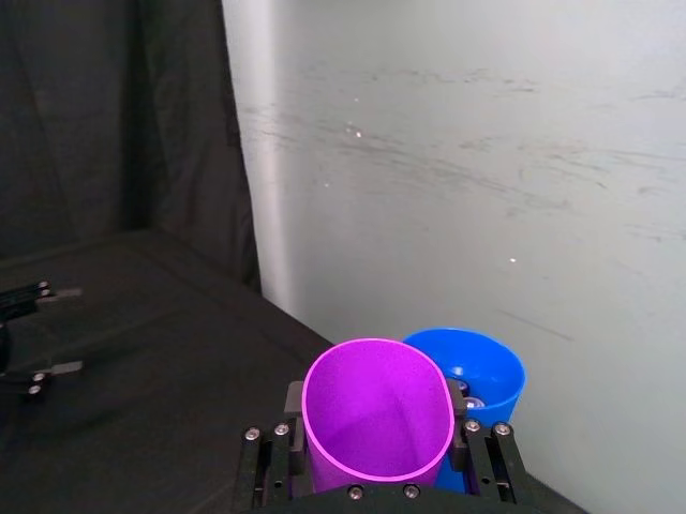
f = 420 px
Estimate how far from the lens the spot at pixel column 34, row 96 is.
About 65.0 centimeters
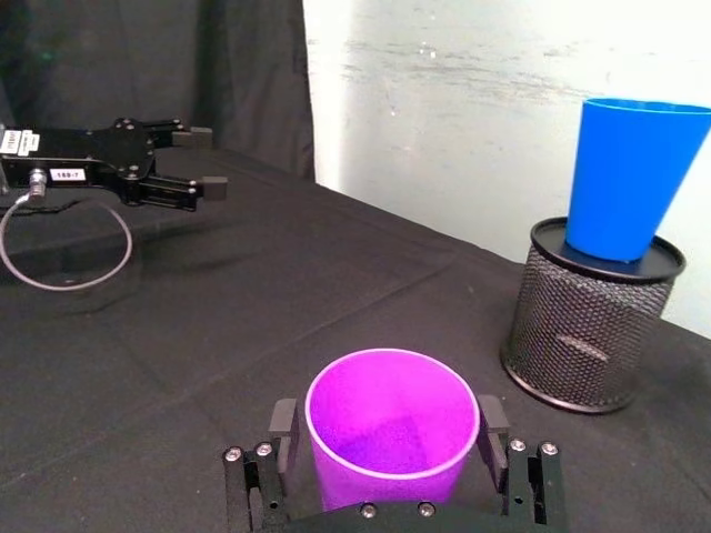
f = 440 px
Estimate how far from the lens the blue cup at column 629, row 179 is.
About 22.2 centimeters
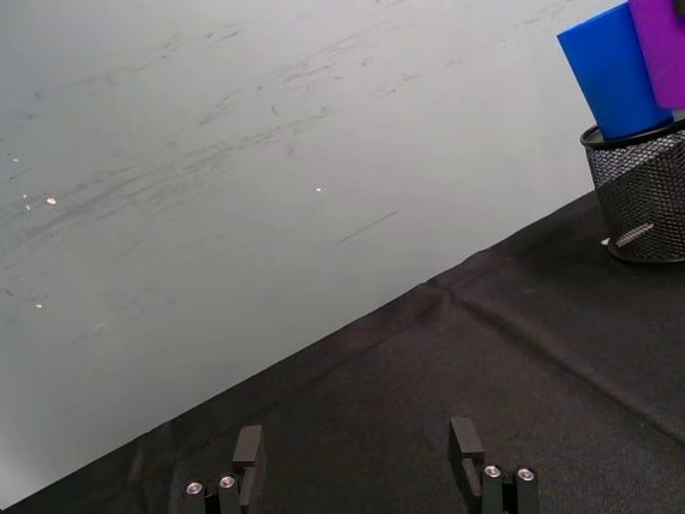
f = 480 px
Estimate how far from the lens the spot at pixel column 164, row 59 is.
About 57.1 centimeters
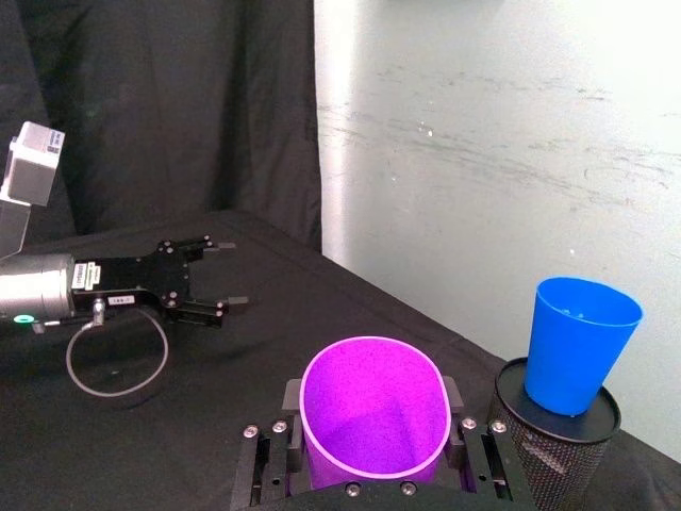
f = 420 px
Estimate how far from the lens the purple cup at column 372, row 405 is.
About 17.0 centimeters
